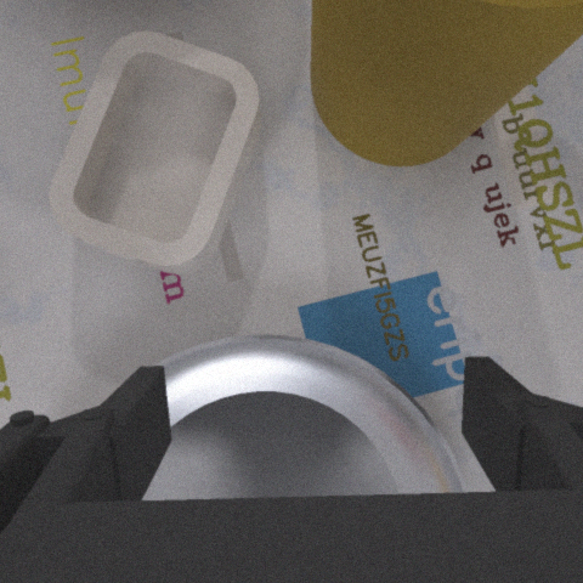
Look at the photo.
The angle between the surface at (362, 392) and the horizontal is 28 degrees.
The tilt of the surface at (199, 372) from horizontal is 30 degrees.
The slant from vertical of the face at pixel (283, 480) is 90 degrees.
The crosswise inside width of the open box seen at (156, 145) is 0.039 m.
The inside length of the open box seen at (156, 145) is 0.060 m.
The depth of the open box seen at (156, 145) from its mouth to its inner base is 0.013 m.
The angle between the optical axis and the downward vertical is 6 degrees.
